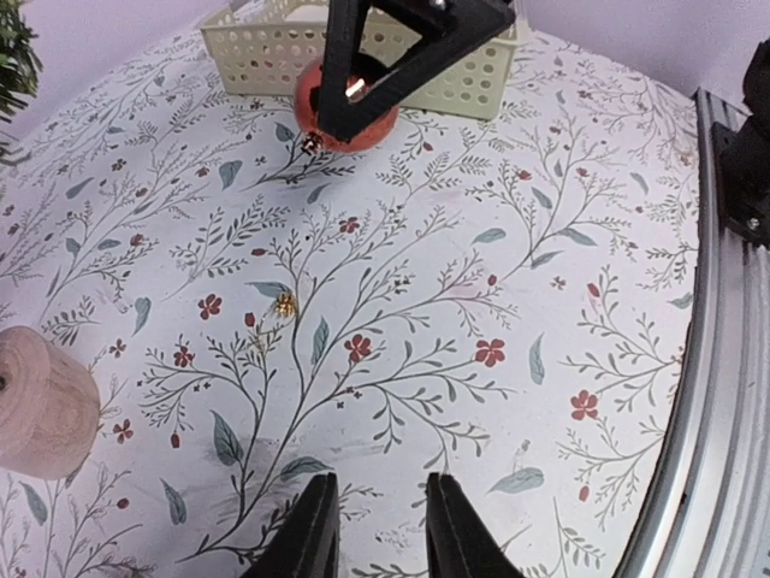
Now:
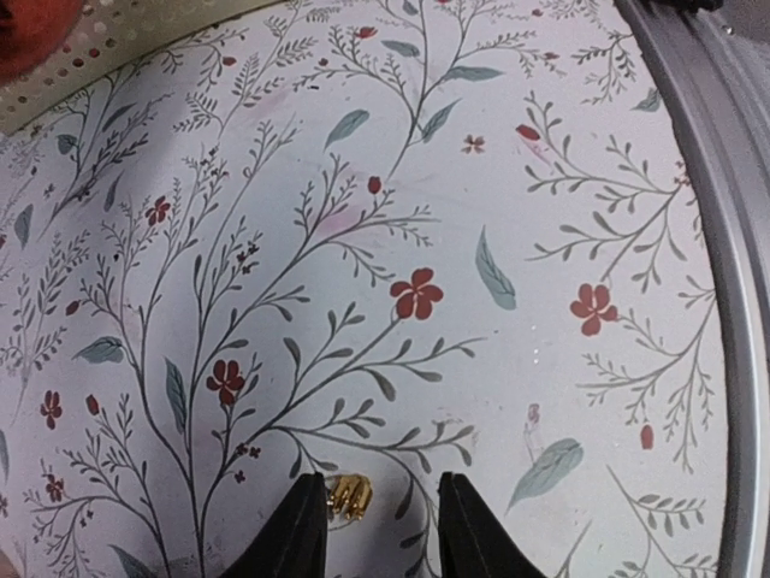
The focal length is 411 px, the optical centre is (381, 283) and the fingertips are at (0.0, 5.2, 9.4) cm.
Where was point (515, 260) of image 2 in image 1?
[552, 359]
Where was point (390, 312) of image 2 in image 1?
[471, 354]
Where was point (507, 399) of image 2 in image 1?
[514, 430]
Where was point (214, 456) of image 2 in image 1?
[329, 387]
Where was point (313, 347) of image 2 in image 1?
[420, 353]
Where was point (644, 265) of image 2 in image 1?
[625, 396]
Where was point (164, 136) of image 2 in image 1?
[367, 176]
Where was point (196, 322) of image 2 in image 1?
[353, 305]
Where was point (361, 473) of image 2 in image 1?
[416, 432]
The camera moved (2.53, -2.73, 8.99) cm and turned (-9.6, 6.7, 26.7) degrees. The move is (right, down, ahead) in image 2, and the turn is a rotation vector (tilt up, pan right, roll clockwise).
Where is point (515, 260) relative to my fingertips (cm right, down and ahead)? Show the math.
Match in image 1: (552, 359)
Lens distortion: small
Corrected for the turn = (552, 359) rotated by (9.6, -6.7, -26.7) degrees = (499, 220)
Parallax in y = 220 - 260 = -40 px
Pixels from centre = 220 - 283 = -63 px
Depth = (focal length × move down - pixels from centre × move ahead) / parallax = (411 × (-2.73) - (-63) × 8.99) / (-40) = (-1122.03 - (-566.37)) / (-40) = -555.66 / (-40) = 13.9 cm
Right of the camera ≈ 4.7 cm
Down from the camera ≈ -0.8 cm
Offset = (right, down, depth) - fingertips = (4.7, -0.8, 13.9) - (0.0, 5.2, 9.4) = (4.7, -6.0, 4.5) cm
Would closing now pinch that exact spot? no
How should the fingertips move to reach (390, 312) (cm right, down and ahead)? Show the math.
Match in image 1: (471, 354)
Lens distortion: small
Corrected for the turn = (471, 354) rotated by (9.6, -6.7, -26.7) degrees = (429, 250)
Parallax in y = 250 - 312 = -62 px
Pixels from centre = 250 - 283 = -33 px
Depth = (focal length × move down - pixels from centre × move ahead) / parallax = (411 × (-2.73) - (-33) × 8.99) / (-62) = (-1122.03 - (-296.67)) / (-62) = -825.36 / (-62) = 13.3 cm
Right of the camera = (x - centre x) × depth / focal length = (390 - 381) × 13.3 / 411 = 0.3 cm
Down from the camera = (y - centre y) × depth / focal length = (312 - 283) × 13.3 / 411 = 0.9 cm
Offset = (right, down, depth) - fingertips = (0.3, 0.9, 13.3) - (0.0, 5.2, 9.4) = (0.3, -4.3, 3.9) cm
Would closing now pinch that exact spot? no
